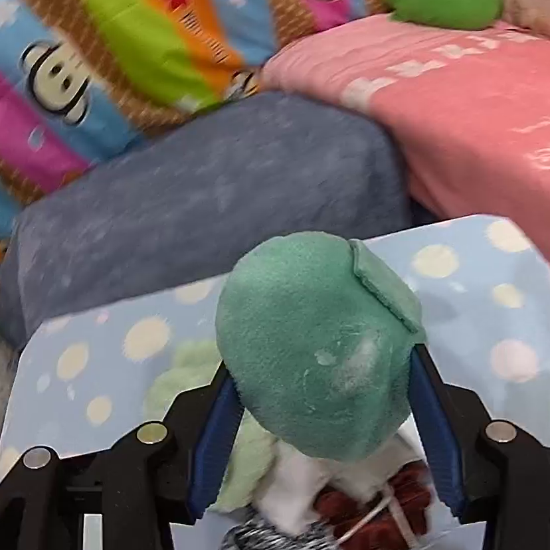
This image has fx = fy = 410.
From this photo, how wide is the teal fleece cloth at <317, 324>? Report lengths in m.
0.055 m
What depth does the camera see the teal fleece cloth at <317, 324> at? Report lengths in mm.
103 mm
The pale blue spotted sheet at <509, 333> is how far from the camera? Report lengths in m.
0.361 m
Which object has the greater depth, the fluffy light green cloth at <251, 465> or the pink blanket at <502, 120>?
the pink blanket
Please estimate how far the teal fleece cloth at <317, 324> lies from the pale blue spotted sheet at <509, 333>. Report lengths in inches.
12.7 in
